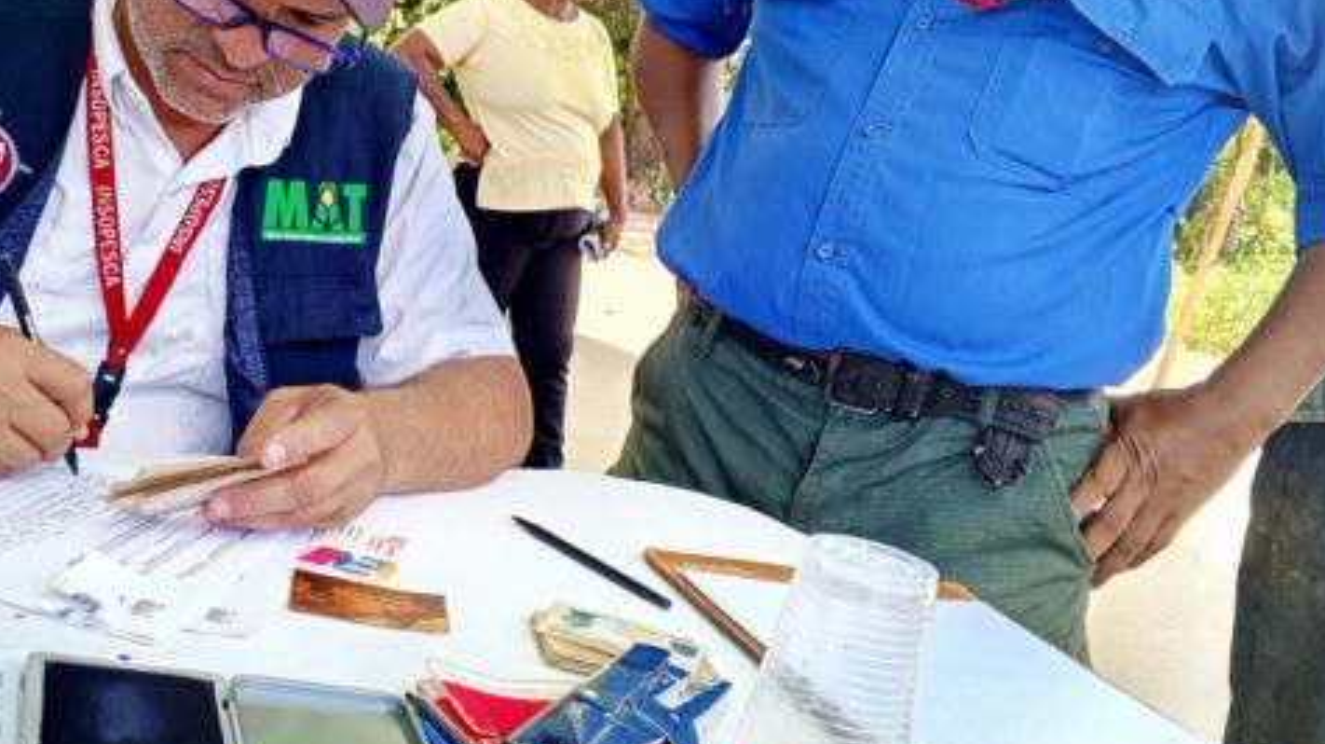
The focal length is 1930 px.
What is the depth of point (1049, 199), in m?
1.27
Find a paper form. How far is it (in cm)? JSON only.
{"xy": [4, 538], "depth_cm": 93.7}
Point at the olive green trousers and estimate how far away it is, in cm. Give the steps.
Location: (865, 471)
Edges: (635, 381), (1094, 566)
Size in pixels = sqrt((1094 - 635)**2 + (566 - 381)**2) = 495 px
True size ~ 33.9 cm
Distance from the camera = focal length * true size / size in pixels = 1930 * 33.9 / 495 = 132.2 cm
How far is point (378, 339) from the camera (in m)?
1.28
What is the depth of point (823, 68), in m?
1.36
